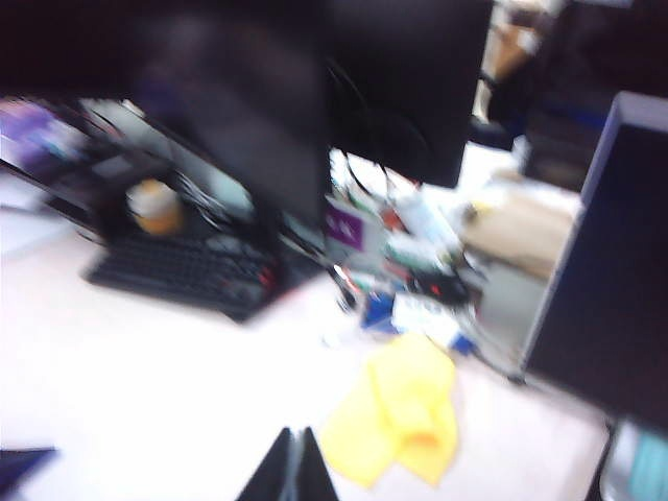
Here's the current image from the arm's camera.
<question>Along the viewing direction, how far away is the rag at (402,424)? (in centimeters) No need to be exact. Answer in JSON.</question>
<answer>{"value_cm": 63}</answer>
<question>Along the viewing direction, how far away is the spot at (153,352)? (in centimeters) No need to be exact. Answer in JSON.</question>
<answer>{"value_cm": 78}</answer>
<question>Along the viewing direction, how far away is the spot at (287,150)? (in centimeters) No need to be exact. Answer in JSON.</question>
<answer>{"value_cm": 60}</answer>
